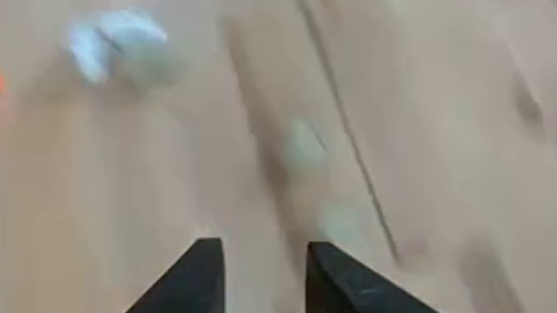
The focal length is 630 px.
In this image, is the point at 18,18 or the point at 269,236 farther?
the point at 18,18

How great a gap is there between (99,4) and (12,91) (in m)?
0.069

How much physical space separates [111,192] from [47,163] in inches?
1.56

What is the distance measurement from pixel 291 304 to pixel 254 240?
0.110ft

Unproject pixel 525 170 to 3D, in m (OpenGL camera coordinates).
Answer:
(0.110, -0.007, -0.293)

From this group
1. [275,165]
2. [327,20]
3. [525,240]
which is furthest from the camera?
[327,20]

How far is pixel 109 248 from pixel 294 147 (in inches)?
4.00

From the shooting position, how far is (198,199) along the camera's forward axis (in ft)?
0.981

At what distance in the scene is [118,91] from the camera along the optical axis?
325 millimetres

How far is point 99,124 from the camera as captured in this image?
0.318 metres

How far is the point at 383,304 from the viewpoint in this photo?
0.264ft

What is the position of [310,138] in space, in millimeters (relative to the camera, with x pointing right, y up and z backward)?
(14, 9, -307)

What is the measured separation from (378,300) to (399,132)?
229 millimetres

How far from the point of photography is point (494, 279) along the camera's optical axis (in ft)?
0.905

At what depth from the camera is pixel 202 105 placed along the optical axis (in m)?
0.318

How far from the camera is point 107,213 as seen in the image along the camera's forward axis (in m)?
0.300

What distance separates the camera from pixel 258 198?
0.975 ft

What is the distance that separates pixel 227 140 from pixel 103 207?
0.228ft

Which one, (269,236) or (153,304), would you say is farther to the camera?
(269,236)

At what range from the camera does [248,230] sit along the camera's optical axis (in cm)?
29.1

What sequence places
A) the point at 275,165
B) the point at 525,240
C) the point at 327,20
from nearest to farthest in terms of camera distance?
the point at 525,240 < the point at 275,165 < the point at 327,20

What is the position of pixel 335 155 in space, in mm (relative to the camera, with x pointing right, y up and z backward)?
(26, 0, -302)
